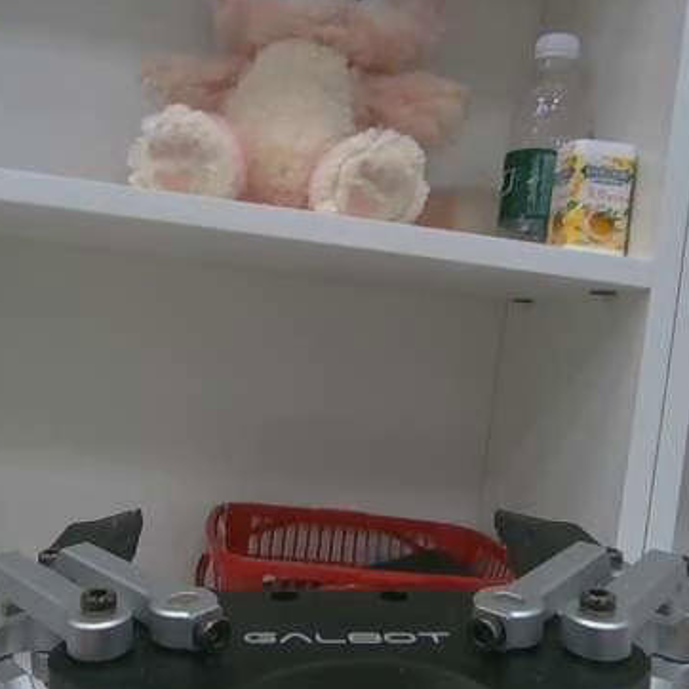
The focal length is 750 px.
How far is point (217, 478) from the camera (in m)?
0.68
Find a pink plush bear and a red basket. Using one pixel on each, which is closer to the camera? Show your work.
Pink plush bear: at (316, 118), depth ≈ 54.0 cm
Red basket: at (358, 543), depth ≈ 68.4 cm
Comparison: 54.0 < 68.4
Answer: pink plush bear
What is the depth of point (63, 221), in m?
0.49
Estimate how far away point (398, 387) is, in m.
0.69
